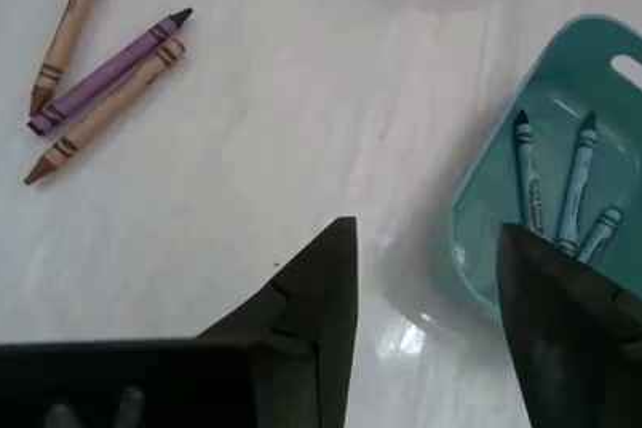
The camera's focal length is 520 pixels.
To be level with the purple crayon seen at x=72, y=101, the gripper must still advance 13.0 cm.
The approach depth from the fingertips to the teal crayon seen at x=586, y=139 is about 17.8 cm.
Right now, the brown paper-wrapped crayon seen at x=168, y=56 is 19.5 cm from the gripper tips.
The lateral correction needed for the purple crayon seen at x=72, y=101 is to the left.
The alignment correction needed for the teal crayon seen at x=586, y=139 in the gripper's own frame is 10.3 cm to the right and 3.5 cm down.
